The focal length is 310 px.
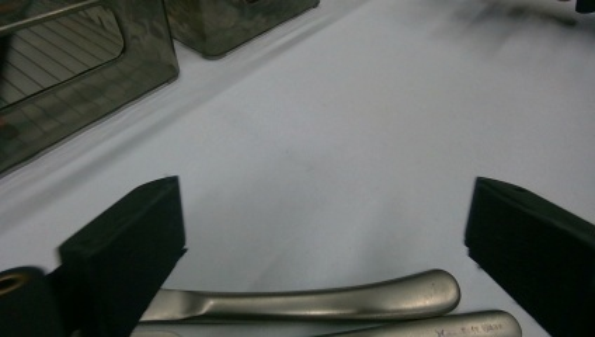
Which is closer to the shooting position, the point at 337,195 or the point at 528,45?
the point at 337,195

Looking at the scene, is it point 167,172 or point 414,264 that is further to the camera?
point 167,172

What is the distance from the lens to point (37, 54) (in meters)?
0.216

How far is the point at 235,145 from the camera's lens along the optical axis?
18.0 centimetres

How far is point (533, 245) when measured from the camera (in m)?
0.069

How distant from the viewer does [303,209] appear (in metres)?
0.157

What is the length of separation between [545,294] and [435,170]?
12.2cm

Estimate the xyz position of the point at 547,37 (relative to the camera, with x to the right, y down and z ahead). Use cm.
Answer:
(25.6, -13.4, 31.0)

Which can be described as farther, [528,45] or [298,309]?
[528,45]

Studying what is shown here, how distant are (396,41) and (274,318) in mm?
255

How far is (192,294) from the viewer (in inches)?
4.73

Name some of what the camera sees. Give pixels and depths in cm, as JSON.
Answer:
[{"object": "cutlery handles", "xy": [316, 301], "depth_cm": 12.4}]

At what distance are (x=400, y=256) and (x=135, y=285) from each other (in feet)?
0.383

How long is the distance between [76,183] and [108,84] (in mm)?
58

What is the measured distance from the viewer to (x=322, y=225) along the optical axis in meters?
0.152

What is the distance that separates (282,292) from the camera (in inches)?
4.94

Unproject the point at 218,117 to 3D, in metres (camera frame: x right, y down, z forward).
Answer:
(-0.050, -0.033, 0.193)

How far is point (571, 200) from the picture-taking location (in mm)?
177
